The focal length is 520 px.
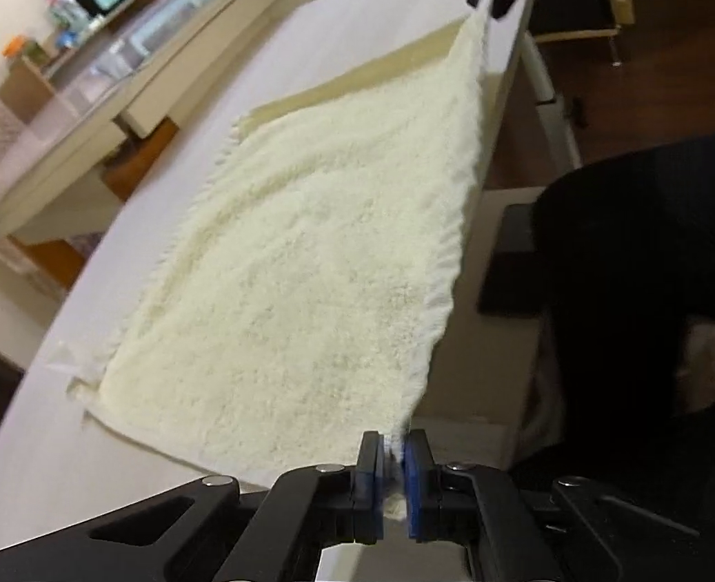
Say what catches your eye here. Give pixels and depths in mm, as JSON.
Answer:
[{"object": "table", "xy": [65, 416], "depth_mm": 315}, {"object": "towel", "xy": [307, 278], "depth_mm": 243}]

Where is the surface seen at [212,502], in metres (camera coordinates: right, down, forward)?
(-0.026, 0.037, 0.082)

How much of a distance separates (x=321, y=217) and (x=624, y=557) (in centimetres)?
23.0

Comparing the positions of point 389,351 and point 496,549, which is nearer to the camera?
point 496,549

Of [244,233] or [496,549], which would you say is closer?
[496,549]

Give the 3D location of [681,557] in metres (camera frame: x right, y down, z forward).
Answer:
(0.046, 0.038, 0.055)

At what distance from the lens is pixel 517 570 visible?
6.2 cm

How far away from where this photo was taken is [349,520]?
9.5 cm

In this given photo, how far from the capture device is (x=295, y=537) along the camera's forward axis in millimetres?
73

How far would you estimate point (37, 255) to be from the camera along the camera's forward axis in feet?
3.19

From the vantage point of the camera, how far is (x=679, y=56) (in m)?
1.11

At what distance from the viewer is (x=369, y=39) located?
16.72 inches

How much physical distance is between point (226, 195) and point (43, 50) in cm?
177.7

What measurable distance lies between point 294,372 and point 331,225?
82mm

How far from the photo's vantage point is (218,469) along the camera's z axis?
20.1 centimetres

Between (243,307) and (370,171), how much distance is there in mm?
98

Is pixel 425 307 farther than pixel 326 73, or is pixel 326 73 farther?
pixel 326 73

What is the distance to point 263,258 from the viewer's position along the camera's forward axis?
0.28 meters
